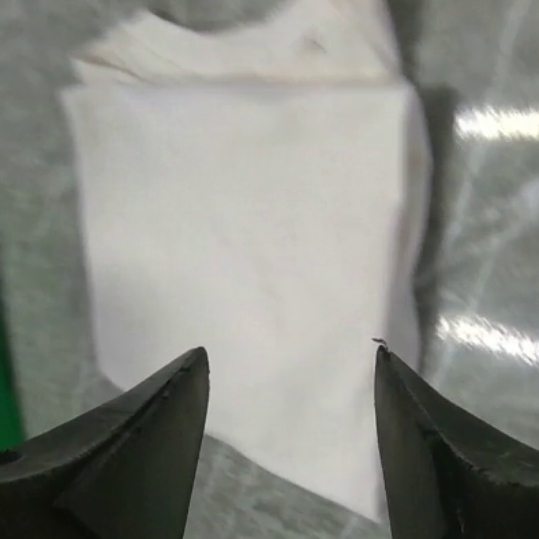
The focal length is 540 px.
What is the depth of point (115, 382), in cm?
41.1
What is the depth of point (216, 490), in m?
0.389
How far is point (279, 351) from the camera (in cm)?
29.2
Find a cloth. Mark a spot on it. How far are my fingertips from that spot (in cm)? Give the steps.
Where the fingertips would meet: pixel (289, 363), depth ≈ 14.9 cm
Cloth: pixel (253, 161), depth ≈ 27.3 cm
Ahead = object depth − fingertip depth = 27.3 − 14.9 = 12.4 cm
Right of the fingertips ≈ -2.3 cm
Down from the fingertips ≈ -8.7 cm
Distance = √(ahead² + right² + down²) = √(12.4² + (-2.3)² + (-8.7)²) = 15.3 cm
